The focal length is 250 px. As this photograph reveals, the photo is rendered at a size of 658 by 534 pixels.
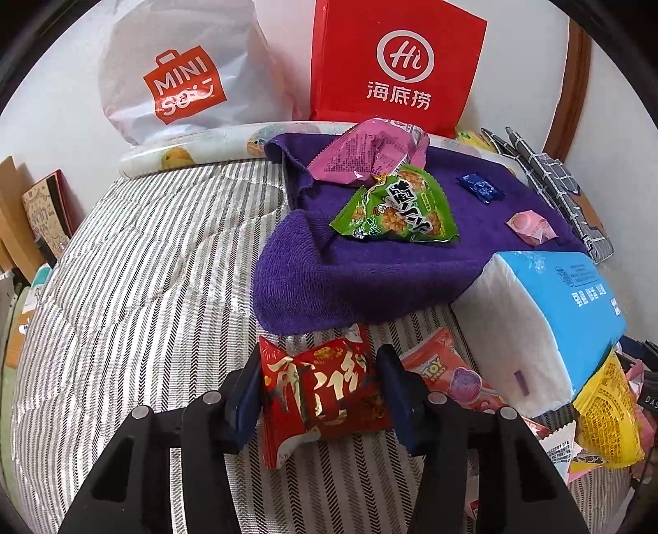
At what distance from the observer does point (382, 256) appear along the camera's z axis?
0.549ft

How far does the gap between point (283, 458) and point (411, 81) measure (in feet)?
1.35

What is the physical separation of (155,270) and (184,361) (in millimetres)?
79

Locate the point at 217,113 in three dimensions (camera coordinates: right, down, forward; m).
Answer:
(-0.126, -0.202, 0.227)

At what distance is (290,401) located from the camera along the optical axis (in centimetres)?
8.3

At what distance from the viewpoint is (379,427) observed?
9.8cm

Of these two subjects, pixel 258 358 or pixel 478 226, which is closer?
pixel 258 358

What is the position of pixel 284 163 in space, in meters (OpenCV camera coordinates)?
(-0.033, -0.101, 0.190)

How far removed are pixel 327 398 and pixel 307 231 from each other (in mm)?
82

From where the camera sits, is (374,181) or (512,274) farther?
(374,181)

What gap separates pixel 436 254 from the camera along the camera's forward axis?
0.578 ft

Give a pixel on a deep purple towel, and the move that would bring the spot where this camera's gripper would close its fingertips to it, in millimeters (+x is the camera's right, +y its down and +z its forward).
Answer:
(362, 284), offset (17, -35, -16)

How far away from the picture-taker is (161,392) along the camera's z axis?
102 millimetres

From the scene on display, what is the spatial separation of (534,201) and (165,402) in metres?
0.43

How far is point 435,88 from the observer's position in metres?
0.25

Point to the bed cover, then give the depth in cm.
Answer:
(135,288), 14.1 cm

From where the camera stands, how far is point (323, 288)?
0.11m

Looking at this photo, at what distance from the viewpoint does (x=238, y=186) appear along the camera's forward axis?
0.23 metres

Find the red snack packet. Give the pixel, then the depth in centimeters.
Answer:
[325, 394], 8.5 centimeters

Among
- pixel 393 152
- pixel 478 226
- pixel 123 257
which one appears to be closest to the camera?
pixel 123 257
